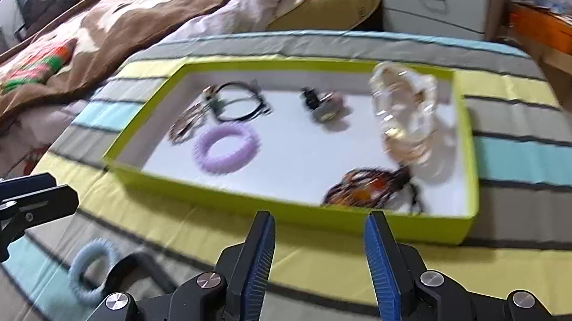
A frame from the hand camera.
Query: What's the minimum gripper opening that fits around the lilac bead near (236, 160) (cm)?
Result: about 5.6 cm
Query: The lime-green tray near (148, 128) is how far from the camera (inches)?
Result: about 10.5 in
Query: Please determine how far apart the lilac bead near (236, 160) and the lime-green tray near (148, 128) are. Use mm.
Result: about 108 mm
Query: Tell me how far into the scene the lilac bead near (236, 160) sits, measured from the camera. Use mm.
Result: about 235 mm
